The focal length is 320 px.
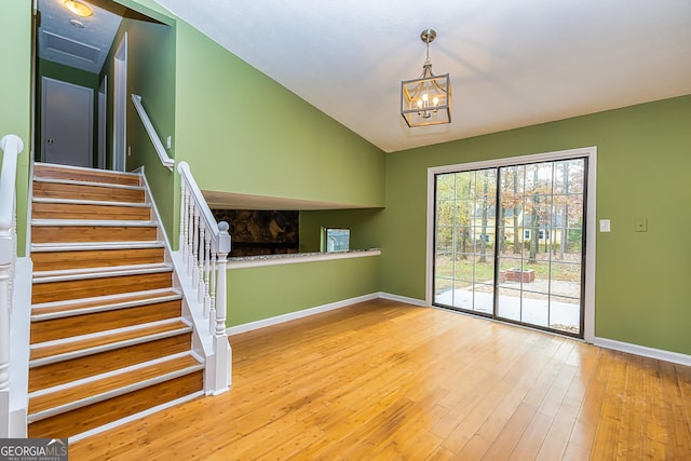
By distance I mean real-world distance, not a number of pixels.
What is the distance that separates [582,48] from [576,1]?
510mm

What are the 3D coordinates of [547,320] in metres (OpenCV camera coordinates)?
(2.33, 1.03, 3.64)

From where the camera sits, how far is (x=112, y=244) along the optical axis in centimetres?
269

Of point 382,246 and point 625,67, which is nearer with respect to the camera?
point 625,67

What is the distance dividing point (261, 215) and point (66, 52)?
12.9ft

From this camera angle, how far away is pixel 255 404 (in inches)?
83.0

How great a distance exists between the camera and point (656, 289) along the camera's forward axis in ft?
9.71

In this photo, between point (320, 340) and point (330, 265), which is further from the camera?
point (330, 265)

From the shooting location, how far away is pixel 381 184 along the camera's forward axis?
4.97 meters

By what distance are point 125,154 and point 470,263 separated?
485 cm

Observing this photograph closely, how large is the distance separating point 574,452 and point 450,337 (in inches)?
66.3

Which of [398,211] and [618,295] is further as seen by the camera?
[398,211]

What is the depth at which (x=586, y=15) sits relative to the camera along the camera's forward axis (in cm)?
211

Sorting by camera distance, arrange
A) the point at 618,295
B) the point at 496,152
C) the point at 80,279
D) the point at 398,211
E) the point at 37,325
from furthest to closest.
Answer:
the point at 398,211
the point at 496,152
the point at 618,295
the point at 80,279
the point at 37,325

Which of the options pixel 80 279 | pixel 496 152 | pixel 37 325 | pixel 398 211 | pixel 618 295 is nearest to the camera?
pixel 37 325

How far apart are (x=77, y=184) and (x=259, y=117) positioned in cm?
185

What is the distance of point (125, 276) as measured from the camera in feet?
8.25

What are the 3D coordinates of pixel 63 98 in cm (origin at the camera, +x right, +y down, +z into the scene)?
(-474, -221, 530)

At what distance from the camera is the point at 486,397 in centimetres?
224

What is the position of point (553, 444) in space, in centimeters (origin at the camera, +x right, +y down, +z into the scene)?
(117, 120, 178)

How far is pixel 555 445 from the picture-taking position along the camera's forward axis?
177 cm

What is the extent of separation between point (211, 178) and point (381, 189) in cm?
270

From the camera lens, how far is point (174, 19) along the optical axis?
2787 millimetres
